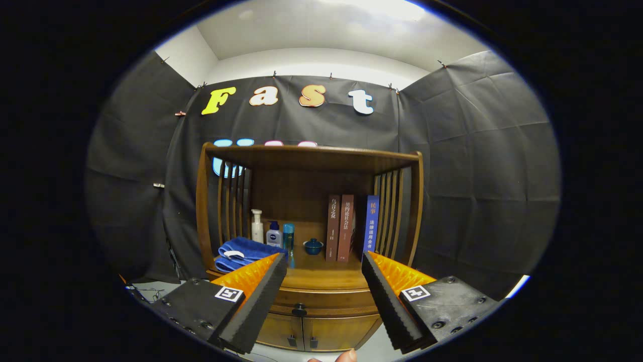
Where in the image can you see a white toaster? Not in the image
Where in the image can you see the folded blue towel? (241, 251)
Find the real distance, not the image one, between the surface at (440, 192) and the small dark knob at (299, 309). Approx. 96.8 cm
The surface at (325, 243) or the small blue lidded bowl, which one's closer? The small blue lidded bowl
